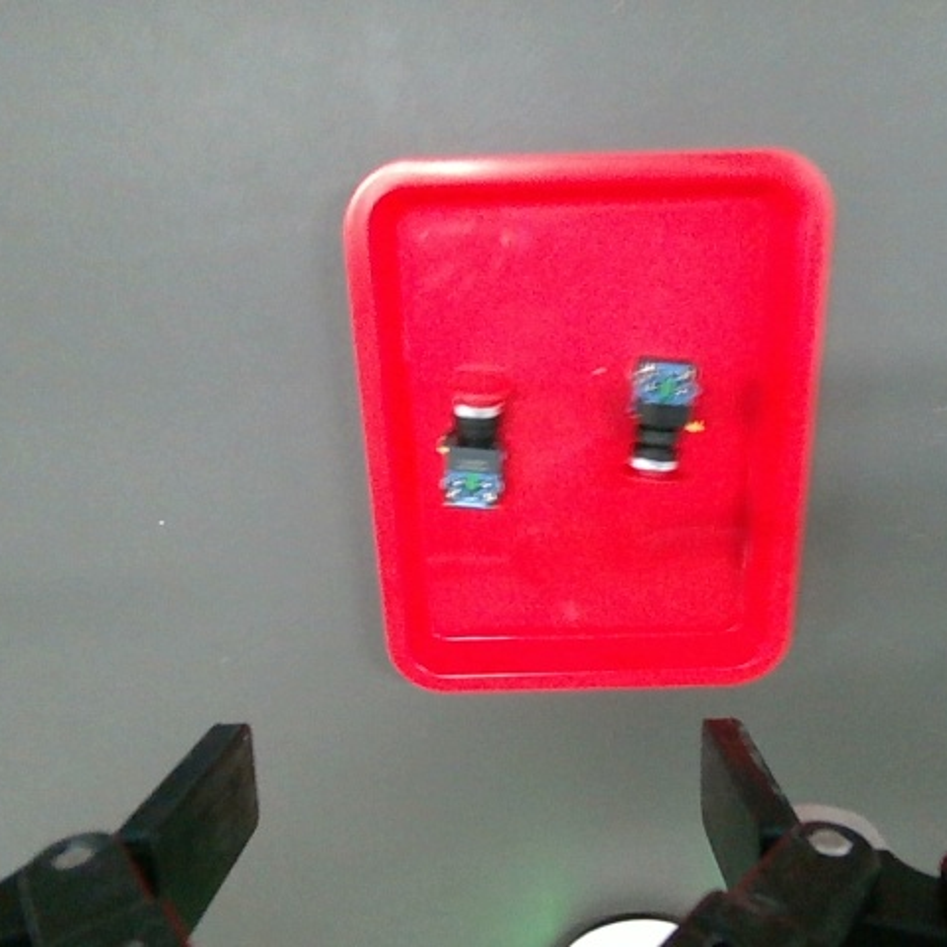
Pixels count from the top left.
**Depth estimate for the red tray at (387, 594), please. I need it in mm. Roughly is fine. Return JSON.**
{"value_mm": 496}

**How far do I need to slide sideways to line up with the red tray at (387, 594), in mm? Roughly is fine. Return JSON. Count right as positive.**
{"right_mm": -82}

